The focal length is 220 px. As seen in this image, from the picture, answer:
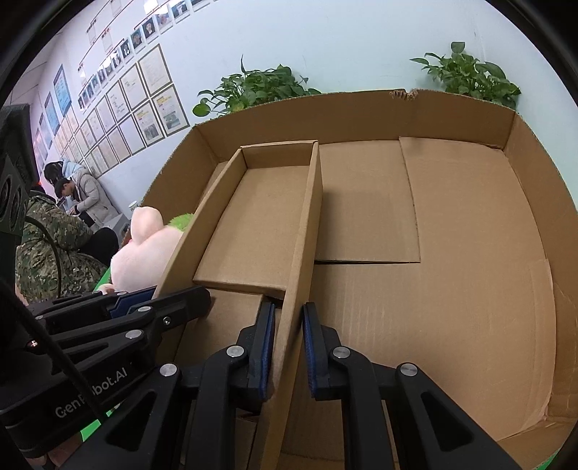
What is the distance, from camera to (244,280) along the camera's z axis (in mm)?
144

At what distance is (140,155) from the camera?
1387mm

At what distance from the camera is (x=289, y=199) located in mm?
186

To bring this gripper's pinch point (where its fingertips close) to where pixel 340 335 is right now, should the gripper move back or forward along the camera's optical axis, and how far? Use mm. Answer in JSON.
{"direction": "forward", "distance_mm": 32}

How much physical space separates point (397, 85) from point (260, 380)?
1144mm

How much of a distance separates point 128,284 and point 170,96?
4.740 ft

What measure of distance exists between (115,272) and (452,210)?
1.056ft

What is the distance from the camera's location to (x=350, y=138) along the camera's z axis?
0.270m

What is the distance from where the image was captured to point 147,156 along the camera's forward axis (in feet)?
4.541

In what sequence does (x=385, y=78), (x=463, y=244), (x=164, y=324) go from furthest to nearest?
(x=385, y=78) → (x=463, y=244) → (x=164, y=324)

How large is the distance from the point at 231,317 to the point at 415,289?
15.3 centimetres

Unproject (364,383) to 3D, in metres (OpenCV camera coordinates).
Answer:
(0.025, 0.043, 0.060)

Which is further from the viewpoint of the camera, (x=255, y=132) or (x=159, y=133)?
(x=159, y=133)

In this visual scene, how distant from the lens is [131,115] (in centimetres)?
112.2

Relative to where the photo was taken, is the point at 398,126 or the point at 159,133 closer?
the point at 398,126

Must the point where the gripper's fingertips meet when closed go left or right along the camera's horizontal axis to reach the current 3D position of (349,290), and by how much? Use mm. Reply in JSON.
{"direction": "right", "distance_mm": 51}

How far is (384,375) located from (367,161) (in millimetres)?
251

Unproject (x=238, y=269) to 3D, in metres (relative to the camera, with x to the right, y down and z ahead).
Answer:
(-0.035, 0.013, 0.150)

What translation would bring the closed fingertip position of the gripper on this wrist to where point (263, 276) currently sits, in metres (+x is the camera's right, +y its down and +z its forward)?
(-0.018, -0.020, 0.014)

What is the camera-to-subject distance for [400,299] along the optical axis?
17.2cm

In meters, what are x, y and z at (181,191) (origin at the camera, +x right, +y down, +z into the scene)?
(-0.133, -0.074, 0.246)

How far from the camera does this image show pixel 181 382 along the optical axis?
0.062 metres

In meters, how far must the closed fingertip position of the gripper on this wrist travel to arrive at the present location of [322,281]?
0.070

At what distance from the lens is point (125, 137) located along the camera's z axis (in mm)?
1279

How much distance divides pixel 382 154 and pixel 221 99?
0.929 meters

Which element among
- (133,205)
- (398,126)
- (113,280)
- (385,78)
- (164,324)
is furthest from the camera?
(133,205)

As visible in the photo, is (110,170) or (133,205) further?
(110,170)
